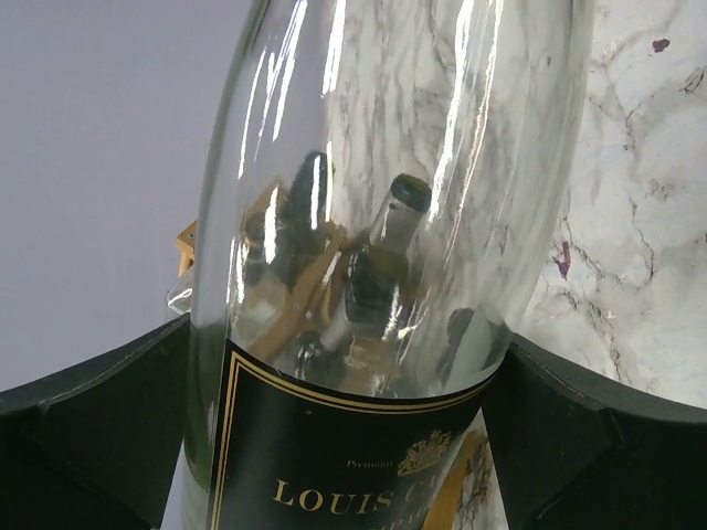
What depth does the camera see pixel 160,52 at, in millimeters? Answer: approx. 669 millimeters
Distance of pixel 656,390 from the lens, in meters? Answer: approx. 0.270 meters
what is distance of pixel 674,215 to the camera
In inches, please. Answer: approx. 10.2 inches
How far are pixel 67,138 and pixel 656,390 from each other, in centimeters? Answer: approx. 73.9 centimeters
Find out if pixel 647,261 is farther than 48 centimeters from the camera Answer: no
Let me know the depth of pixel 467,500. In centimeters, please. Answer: approx. 41.7 centimeters
